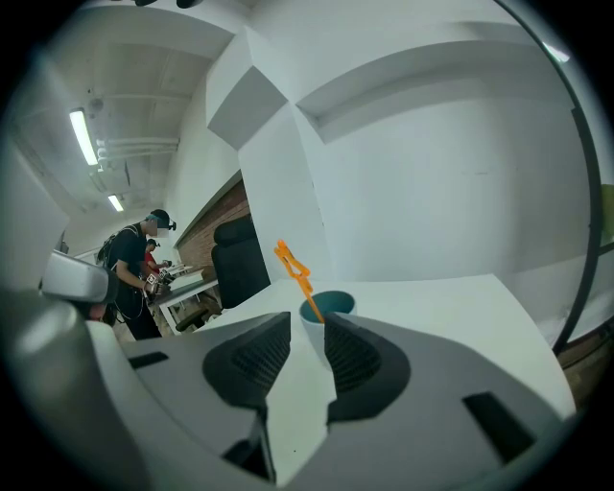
Query: Figure out whether the spot at <215, 129> or the cup seen at <332, 306> is nearer the camera.
Result: The cup seen at <332, 306>
Query: Figure out whether the spot at <241, 264> or the spot at <183, 248> is nearer the camera.
Result: The spot at <241, 264>
Query: Figure out whether the spot at <316, 112> or the spot at <194, 289> is nearer the camera.
Result: The spot at <316, 112>
Query: Figure out whether the spot at <345, 266> or the spot at <400, 333> is nearer the camera.
Result: The spot at <400, 333>
